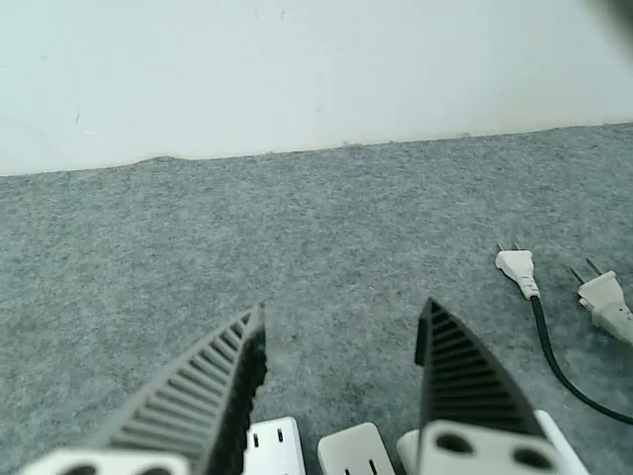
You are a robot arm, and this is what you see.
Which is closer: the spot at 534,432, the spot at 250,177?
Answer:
the spot at 534,432
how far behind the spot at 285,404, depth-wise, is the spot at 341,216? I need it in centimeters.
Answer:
11.9 cm
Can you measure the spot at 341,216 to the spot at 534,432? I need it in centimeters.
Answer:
29.3 cm
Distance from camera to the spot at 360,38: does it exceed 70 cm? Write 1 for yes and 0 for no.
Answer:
0
